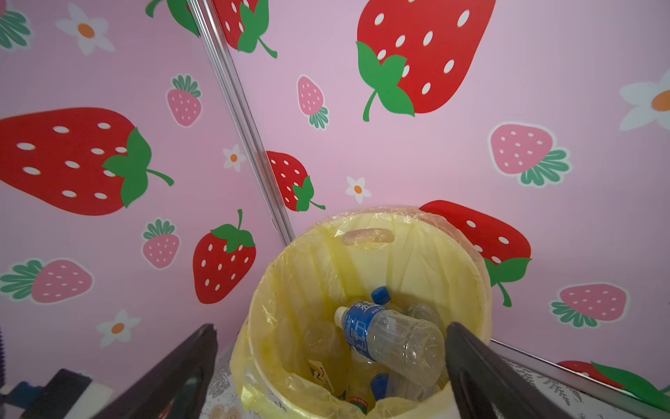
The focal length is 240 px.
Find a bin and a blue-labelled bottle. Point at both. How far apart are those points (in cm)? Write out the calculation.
Bin: pixel (401, 249), depth ≈ 38.2 cm
Blue-labelled bottle: pixel (399, 341), depth ≈ 27.9 cm
Offset in the image plane ≈ 9.0 cm
Depth offset = 38.2 − 27.9 = 10.3 cm
Total distance = √(offset in the image plane² + depth offset²) = √(9.0² + 10.3²) = 13.7 cm
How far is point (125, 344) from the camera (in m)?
0.459
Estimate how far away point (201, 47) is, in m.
0.503
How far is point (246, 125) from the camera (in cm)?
58.4
